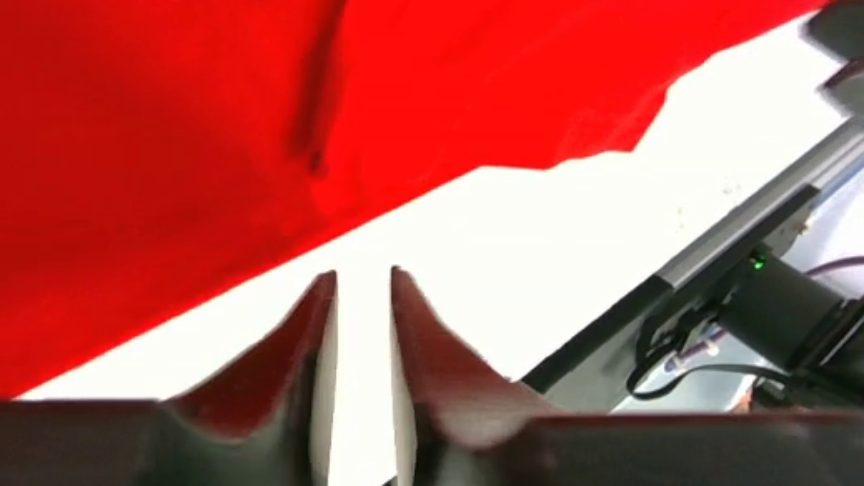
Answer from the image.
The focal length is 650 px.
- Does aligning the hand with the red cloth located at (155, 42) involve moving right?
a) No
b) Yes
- a
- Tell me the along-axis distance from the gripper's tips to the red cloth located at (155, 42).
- 1.2 cm
